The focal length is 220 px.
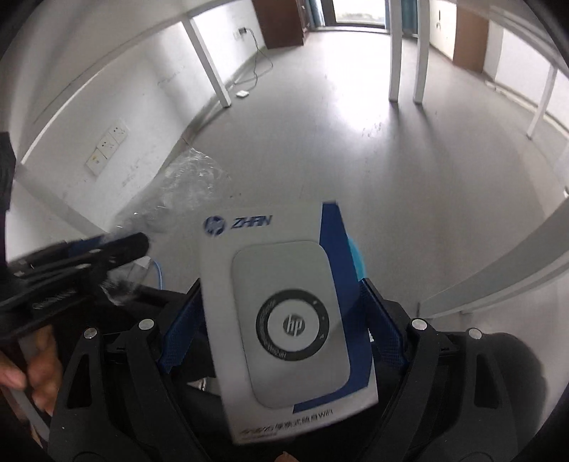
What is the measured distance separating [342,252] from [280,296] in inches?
1.64

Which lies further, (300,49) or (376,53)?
(300,49)

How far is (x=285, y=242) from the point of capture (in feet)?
0.36

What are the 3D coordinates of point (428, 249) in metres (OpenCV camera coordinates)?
(0.447, 0.077, 0.563)

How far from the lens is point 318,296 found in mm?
105

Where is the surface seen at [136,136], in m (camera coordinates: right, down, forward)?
(-0.662, -0.395, 0.754)

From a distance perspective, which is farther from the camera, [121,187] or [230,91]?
[230,91]

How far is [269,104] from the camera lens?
111.9 centimetres

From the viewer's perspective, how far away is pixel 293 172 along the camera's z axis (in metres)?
0.82

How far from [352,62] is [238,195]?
54.79 inches

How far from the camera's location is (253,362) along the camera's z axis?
0.296 feet

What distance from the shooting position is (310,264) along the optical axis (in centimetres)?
11.0

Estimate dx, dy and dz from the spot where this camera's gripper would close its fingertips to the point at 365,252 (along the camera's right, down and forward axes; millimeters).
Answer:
(240, 48, 482)

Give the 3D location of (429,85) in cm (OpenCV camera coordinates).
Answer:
(96.9, -92.9, 98.5)

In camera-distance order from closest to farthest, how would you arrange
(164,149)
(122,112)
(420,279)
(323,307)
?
(323,307) → (420,279) → (122,112) → (164,149)

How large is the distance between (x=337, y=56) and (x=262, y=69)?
63.0 cm

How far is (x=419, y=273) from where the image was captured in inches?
21.20

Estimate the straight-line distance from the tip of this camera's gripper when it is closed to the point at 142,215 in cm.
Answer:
12.2

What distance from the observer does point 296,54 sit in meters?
1.52

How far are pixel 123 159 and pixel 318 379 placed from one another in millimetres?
1010

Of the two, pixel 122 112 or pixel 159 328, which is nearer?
pixel 159 328

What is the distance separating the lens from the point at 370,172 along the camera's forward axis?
74.4cm

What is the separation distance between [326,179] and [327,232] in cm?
68.9

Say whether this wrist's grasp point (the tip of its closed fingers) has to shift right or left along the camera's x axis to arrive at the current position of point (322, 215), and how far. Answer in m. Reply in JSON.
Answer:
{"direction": "right", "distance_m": 0.020}

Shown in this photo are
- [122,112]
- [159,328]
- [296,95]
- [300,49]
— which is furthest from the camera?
[300,49]

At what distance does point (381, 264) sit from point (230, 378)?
0.59 m

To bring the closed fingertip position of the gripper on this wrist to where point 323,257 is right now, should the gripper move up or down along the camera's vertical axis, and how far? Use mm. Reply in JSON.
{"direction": "up", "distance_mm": 19}
